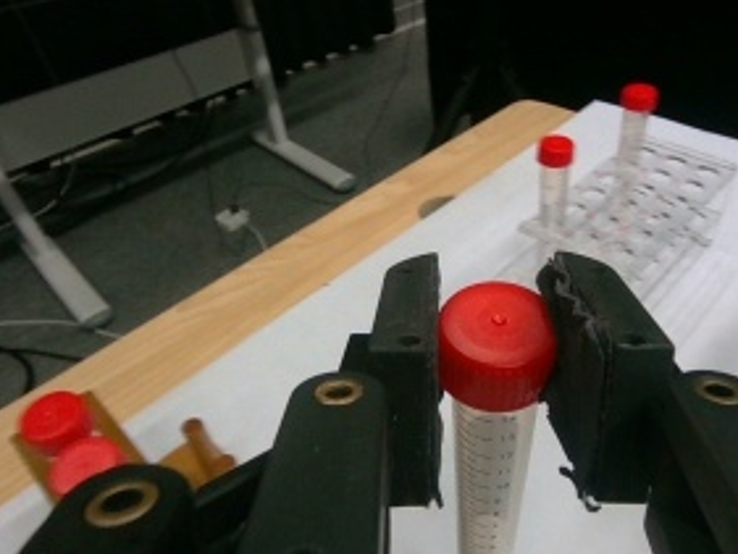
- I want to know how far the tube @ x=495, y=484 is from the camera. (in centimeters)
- About 11.5 centimeters from the camera.
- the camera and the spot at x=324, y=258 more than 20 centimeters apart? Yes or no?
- Yes.
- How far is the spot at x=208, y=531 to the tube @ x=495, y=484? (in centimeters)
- I'd say 6.8 centimeters.
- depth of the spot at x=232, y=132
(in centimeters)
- Close to 208.8 centimeters.
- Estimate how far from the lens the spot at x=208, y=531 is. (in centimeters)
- Close to 6.5 centimeters.
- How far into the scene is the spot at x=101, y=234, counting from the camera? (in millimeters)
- Around 1700 millimeters.
